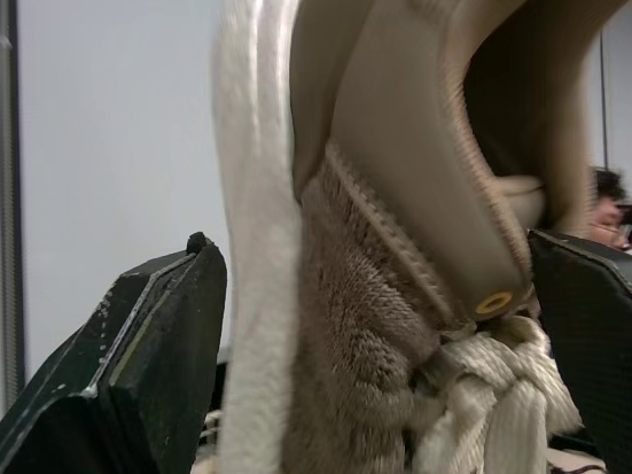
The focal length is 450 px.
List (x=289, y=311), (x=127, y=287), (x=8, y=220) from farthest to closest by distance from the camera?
(x=8, y=220)
(x=289, y=311)
(x=127, y=287)

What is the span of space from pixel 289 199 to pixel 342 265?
0.091ft

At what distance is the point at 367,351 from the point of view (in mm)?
87

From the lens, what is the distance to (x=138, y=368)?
0.062 meters

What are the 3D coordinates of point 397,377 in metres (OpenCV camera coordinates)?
(0.016, 0.026, 0.086)

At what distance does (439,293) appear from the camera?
85 mm

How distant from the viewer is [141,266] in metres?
0.082

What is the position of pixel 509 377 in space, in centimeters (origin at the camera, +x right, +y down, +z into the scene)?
(4.1, 3.0, 9.6)

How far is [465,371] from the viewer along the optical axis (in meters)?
0.093

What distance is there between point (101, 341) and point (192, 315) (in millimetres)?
20

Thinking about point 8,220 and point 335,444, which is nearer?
point 335,444

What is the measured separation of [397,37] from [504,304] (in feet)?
0.181

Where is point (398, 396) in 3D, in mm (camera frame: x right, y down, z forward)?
(16, 31, 87)

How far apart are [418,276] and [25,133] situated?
850 millimetres

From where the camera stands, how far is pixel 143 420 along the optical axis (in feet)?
0.203

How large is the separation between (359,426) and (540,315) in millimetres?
42

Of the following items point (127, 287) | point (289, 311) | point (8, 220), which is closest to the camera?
point (127, 287)

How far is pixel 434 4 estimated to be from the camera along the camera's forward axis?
3.03 inches

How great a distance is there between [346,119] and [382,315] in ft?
0.128

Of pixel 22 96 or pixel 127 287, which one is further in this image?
pixel 22 96

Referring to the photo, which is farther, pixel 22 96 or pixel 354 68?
pixel 22 96

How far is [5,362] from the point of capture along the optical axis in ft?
2.408

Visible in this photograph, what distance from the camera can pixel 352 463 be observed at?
92 mm
